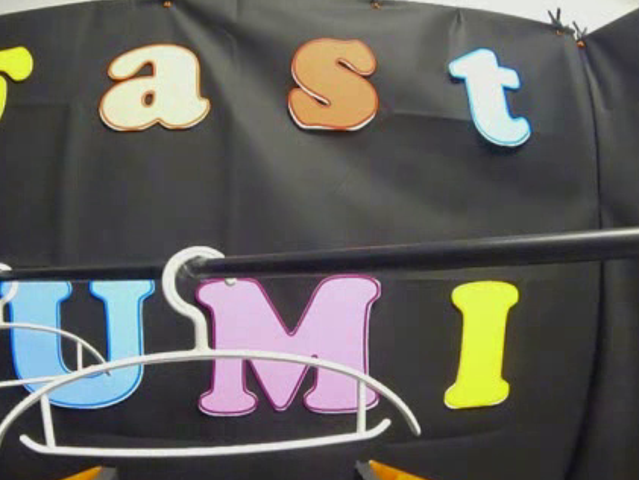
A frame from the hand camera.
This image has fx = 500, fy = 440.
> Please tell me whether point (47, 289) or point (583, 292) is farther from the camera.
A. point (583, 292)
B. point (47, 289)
A
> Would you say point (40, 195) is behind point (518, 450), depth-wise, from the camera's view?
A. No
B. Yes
A
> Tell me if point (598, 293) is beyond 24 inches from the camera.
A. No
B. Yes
B
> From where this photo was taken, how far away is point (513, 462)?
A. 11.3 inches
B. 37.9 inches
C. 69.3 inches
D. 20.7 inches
B
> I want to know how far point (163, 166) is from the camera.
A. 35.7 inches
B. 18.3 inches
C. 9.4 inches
A
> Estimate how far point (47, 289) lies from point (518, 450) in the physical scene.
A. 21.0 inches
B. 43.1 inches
B
